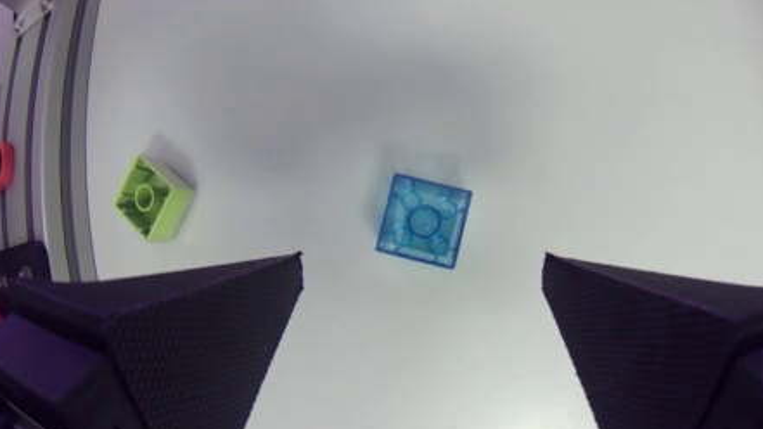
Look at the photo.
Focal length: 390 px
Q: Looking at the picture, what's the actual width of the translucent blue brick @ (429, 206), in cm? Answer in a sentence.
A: A gripper closing on the translucent blue brick @ (429, 206) needs an opening of about 3.1 centimeters.
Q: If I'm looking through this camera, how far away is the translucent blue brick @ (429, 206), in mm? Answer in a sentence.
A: Relative to the camera, the translucent blue brick @ (429, 206) sits at a depth of 154 millimeters.
